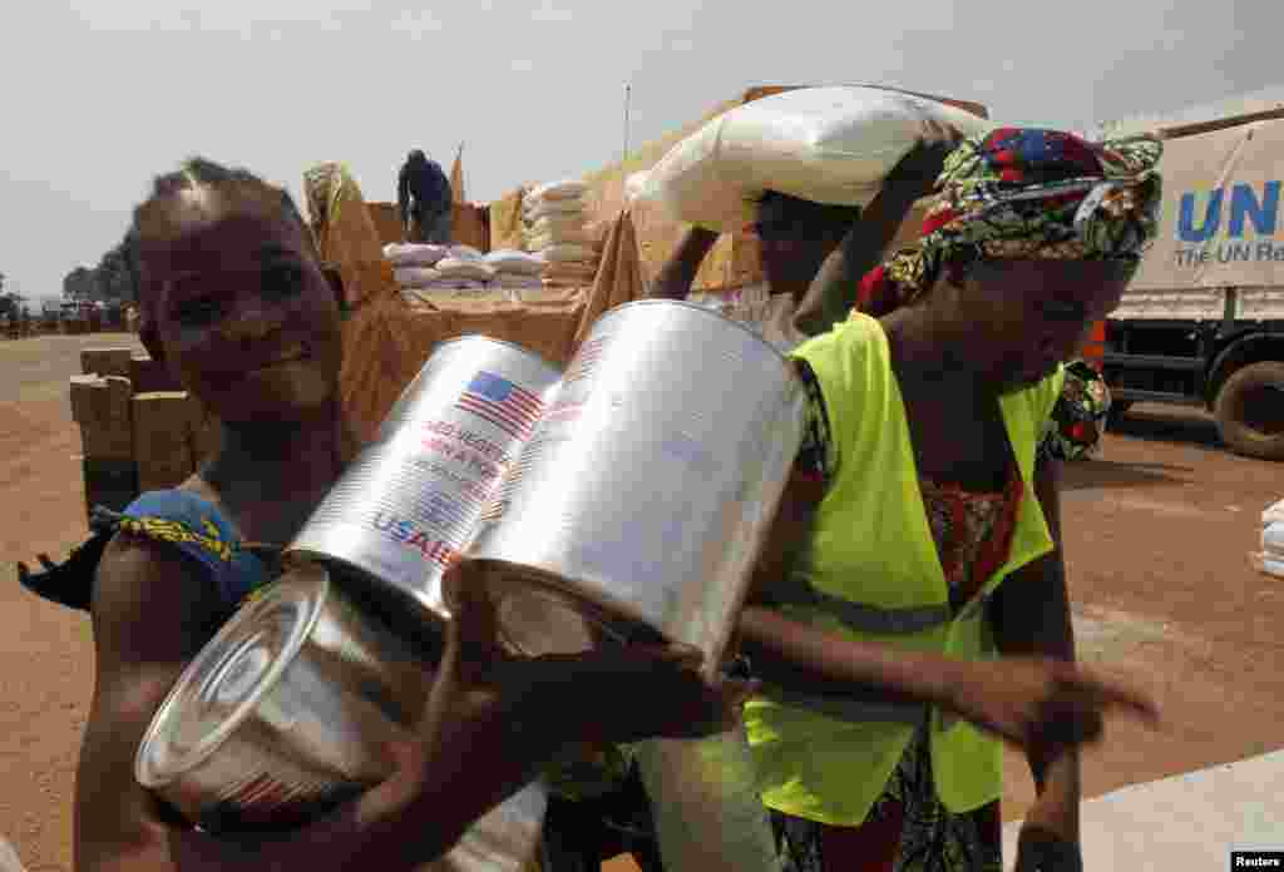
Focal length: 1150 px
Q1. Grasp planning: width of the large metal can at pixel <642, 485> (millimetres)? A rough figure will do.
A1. 151 millimeters

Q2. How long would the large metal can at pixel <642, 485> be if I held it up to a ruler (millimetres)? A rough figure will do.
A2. 230 millimeters

